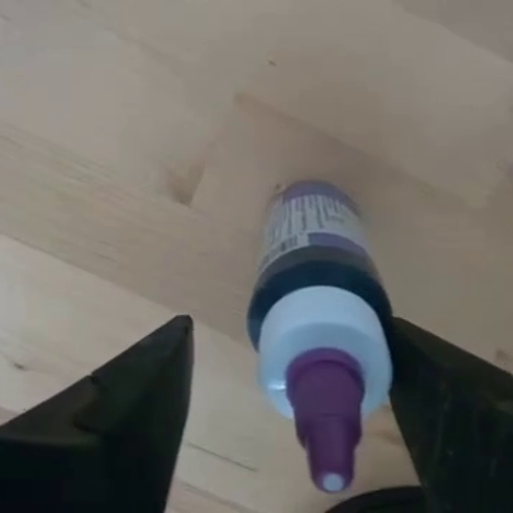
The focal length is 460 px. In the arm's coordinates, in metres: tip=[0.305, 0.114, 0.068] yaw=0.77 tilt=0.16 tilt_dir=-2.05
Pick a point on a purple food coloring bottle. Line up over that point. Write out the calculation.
Purple food coloring bottle: at (318, 285)
Spot straight below the gripper: (298, 336)
Offset right in the picture ≈ 0.004 m
Offset up in the picture ≈ 0.016 m
Picture right, in the arm's axes = (cos(yaw), sin(yaw)) = (cos(0.77), sin(0.77)) = (0.718, 0.696)
Picture up, in the arm's axes = (-sin(yaw), cos(yaw)) = (-0.696, 0.718)
Move = offset right * picture right + offset up * picture up = 0.004 * (0.718, 0.696) + 0.016 * (-0.696, 0.718) = (-0.008, 0.014) m
New position = tip + move = (0.305, 0.114) + (-0.008, 0.014) = (0.297, 0.128) m
Distance to move = sqrt((-0.008)^2 + 0.014^2) = 0.016 m
Lined up already (within 0.02 m)? 0.016 < 0.02, so yes
